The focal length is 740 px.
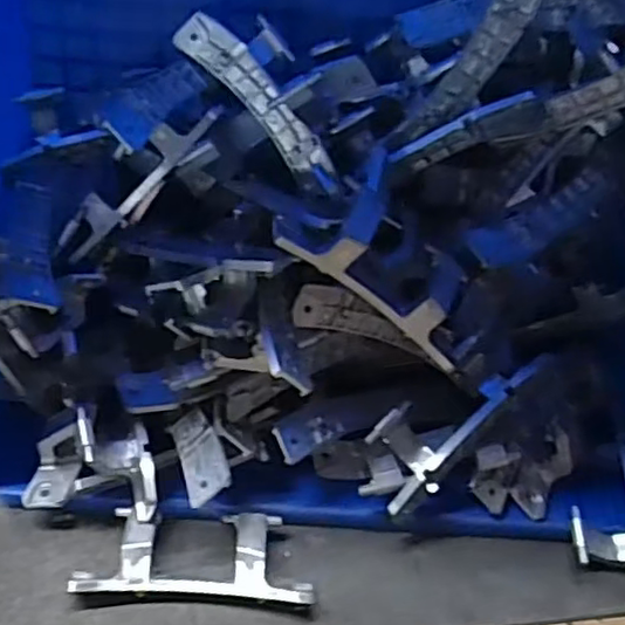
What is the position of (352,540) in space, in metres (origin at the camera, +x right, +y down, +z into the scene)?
(0.028, 0.161, 0.526)

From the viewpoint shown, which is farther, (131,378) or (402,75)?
(402,75)

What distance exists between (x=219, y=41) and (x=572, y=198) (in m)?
0.267

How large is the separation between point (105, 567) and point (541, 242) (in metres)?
0.366

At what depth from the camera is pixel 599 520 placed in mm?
524

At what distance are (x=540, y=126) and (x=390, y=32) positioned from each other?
0.121 m

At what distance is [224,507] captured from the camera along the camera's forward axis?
0.515 meters

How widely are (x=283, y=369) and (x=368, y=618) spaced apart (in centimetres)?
17.8

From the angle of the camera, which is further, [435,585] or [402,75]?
[402,75]

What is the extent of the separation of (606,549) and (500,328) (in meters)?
0.163

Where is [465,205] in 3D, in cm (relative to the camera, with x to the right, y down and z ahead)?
(11.4, -8.0, 56.8)

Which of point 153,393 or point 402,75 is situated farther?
point 402,75

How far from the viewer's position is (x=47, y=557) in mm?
486

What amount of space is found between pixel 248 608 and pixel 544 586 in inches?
7.84

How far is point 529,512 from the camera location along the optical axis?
0.527 meters

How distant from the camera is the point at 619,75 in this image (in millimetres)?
478

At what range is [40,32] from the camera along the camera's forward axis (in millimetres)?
569

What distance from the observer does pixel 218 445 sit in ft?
1.530

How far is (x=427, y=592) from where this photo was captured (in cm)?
49.7

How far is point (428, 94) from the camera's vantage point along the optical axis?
50.4 centimetres

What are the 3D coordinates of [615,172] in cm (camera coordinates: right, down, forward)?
(21.4, -9.9, 54.4)
